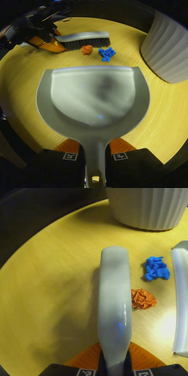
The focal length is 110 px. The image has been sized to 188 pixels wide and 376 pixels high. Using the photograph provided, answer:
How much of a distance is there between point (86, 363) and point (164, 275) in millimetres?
173

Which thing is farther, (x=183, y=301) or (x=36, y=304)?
(x=36, y=304)

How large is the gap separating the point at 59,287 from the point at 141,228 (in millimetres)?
233

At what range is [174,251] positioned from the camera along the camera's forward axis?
17.0cm

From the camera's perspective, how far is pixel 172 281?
0.152 meters

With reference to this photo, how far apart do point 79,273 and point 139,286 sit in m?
0.111

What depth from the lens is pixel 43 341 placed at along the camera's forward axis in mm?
176

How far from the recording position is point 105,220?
262 millimetres

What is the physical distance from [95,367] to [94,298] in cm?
12.3

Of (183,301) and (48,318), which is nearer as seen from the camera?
(183,301)

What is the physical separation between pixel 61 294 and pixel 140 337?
15.9 centimetres

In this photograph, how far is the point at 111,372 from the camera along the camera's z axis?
2.89 inches

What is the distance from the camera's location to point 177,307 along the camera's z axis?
13.2 cm

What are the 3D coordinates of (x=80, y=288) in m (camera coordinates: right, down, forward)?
(-0.025, 0.013, 0.194)

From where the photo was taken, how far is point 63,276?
0.213 metres

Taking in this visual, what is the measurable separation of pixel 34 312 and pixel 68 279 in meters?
0.112

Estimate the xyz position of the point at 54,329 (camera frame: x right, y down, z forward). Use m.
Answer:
(-0.078, 0.097, 0.179)

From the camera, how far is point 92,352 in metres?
0.097

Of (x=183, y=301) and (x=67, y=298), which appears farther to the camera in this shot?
(x=67, y=298)

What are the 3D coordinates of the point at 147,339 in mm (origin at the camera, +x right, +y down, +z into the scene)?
(75, 97, 128)

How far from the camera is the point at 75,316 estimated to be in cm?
17.6
